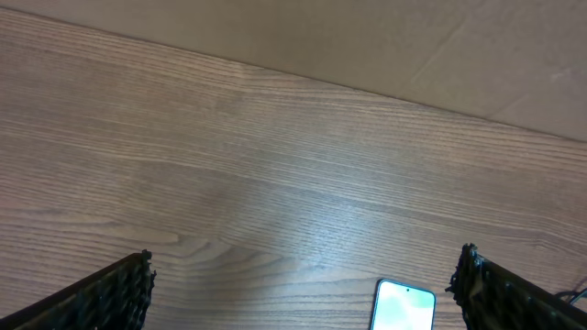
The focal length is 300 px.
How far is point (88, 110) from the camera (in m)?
0.399
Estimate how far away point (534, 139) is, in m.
0.453
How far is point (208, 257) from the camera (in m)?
0.369
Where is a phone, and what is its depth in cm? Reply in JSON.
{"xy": [404, 302], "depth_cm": 37.1}
